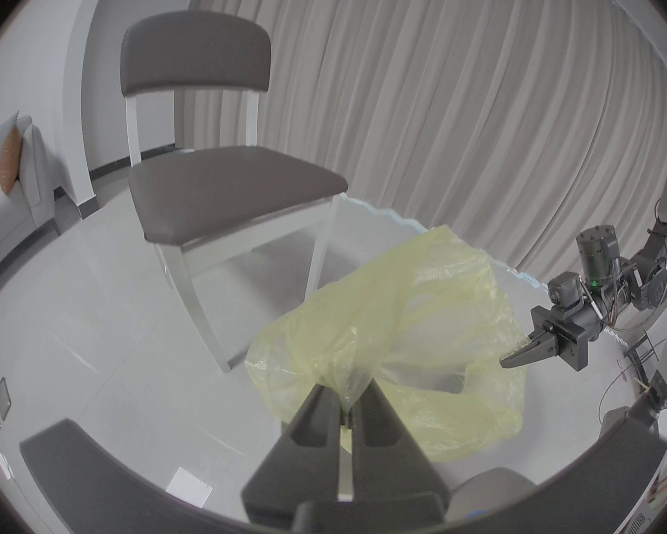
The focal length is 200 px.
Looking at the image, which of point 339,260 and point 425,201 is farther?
point 425,201

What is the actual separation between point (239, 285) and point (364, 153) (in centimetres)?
112.8

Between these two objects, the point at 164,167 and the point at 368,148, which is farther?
the point at 368,148

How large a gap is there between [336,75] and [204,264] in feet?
4.771

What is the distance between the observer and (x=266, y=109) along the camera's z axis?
125.0 centimetres

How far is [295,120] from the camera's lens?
4.126ft

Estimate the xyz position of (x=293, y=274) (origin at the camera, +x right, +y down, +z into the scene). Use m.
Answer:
(-0.156, 0.031, 0.786)

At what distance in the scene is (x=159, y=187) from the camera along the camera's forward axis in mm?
239

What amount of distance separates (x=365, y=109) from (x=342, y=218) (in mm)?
757

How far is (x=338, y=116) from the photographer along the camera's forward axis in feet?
3.800

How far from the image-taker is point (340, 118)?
45.57 inches

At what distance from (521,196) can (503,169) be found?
0.238m

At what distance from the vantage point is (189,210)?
0.210 meters

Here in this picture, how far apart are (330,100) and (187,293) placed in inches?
56.75

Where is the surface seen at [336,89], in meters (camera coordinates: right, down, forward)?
(0.012, -1.172, 1.068)

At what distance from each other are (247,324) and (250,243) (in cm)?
36.6

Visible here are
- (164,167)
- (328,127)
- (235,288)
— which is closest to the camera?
(164,167)

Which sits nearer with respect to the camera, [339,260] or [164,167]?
[164,167]

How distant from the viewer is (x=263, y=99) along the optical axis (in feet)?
3.950

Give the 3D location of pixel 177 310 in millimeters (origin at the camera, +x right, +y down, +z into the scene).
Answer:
(-500, 142, 548)

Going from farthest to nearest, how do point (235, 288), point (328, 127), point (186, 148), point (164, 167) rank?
1. point (186, 148)
2. point (328, 127)
3. point (235, 288)
4. point (164, 167)

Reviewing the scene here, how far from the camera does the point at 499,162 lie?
953 millimetres

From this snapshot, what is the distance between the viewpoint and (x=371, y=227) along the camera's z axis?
48.59 inches
